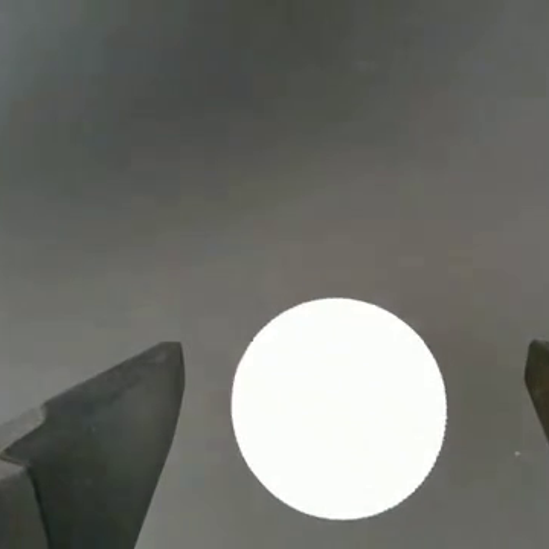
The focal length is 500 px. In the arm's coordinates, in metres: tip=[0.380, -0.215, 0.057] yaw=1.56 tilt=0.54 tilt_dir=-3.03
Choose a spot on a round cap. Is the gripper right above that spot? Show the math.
Round cap: at (339, 407)
Where the gripper would land: (351, 365)
Gap right in the image ≈ -0.003 m
Gap up in the image ≈ -0.008 m
Image right, in the arm's axes = (cos(yaw), sin(yaw)) = (cos(1.56), sin(1.56)) = (0.011, 1.000)
Image up, in the arm's axes = (-sin(yaw), cos(yaw)) = (-1.000, 0.011)
Move = gap right × image right + gap up × image up = -0.003 × (0.011, 1.000) + (-0.008) × (-1.000, 0.011) = (0.008, -0.003) m
Goal = tip + move = (0.380, -0.215) + (0.008, -0.003) = (0.388, -0.218) m
Distance to move = √(0.008² + (-0.003)²) = 0.009 m
Lined up (within 0.02 m)? 0.009 < 0.02, so yes
